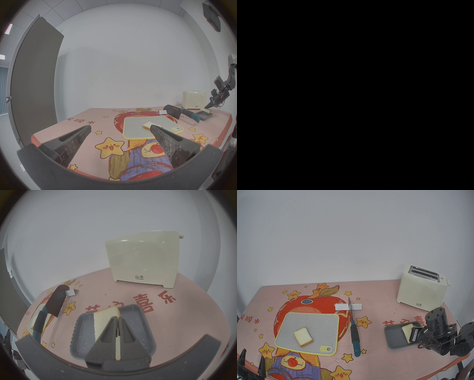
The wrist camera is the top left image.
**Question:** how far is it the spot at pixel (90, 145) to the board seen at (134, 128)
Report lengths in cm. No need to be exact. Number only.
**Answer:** 18

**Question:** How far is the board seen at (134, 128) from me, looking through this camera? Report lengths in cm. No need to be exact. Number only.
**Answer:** 25

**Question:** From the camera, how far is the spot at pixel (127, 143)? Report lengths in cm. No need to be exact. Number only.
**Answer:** 17

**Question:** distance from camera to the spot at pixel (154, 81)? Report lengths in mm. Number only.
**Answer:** 618

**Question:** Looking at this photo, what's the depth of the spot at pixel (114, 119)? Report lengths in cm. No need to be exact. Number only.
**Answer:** 37

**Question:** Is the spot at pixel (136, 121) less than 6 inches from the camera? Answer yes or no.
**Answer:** No.

